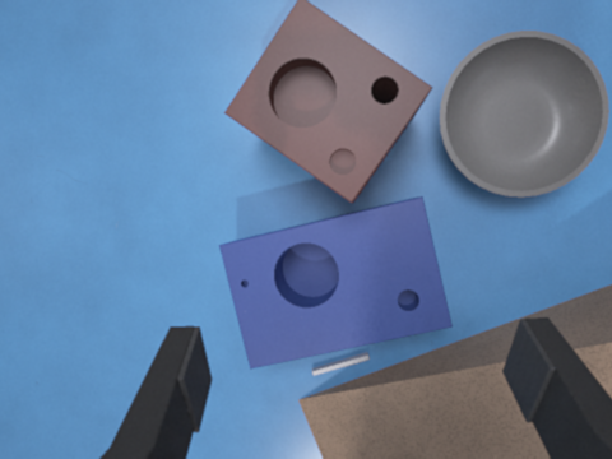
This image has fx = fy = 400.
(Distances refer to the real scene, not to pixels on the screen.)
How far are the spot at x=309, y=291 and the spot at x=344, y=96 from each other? about 11.2 cm
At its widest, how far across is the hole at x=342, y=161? about 1.1 cm
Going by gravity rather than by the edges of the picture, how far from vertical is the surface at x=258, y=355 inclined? about 90°
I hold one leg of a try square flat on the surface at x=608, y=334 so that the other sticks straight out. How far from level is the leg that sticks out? about 0°
